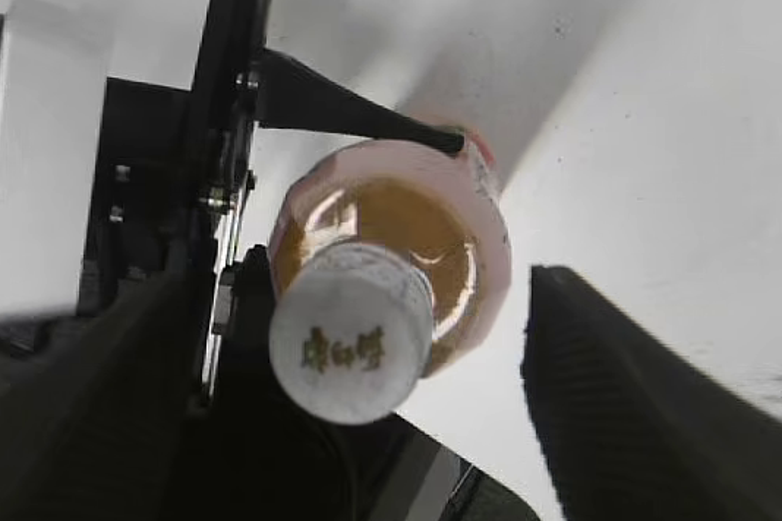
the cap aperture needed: 3 cm
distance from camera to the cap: 13 cm
